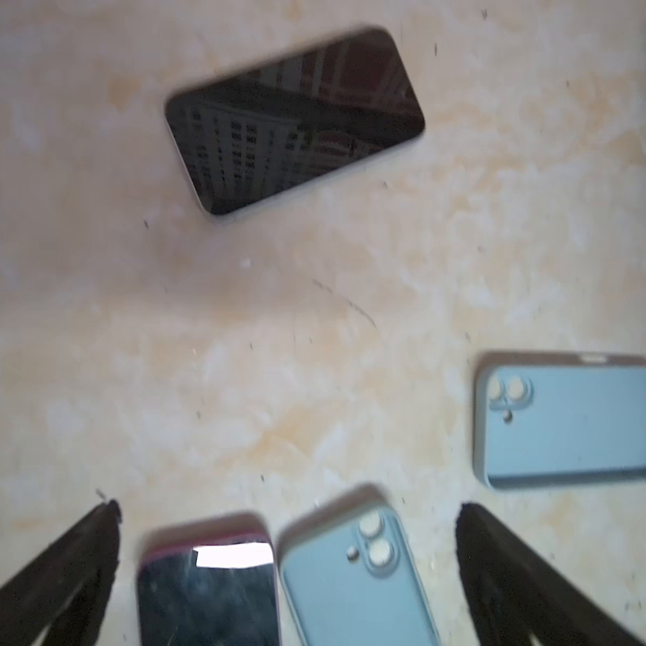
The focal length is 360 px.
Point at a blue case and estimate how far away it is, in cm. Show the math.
Position in the image: (357, 604)
Opposite edges: (292, 612), (416, 571)
Apparent size = sqrt((416 - 292)^2 + (612 - 571)^2) = 131 px
Actual size: about 7.8 cm
Distance from the camera = focal length * actual size / apparent size = 360 * 7.8 / 131 = 21.4 cm
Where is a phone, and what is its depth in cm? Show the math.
Position in the image: (267, 128)
Opposite edges: (183, 161), (405, 73)
Apparent size = sqrt((405 - 183)^2 + (161 - 73)^2) = 239 px
Actual size: about 14.5 cm
Distance from the camera = focal length * actual size / apparent size = 360 * 14.5 / 239 = 21.8 cm
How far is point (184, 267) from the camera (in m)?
0.203
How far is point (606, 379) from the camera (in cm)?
25.6
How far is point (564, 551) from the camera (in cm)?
24.4
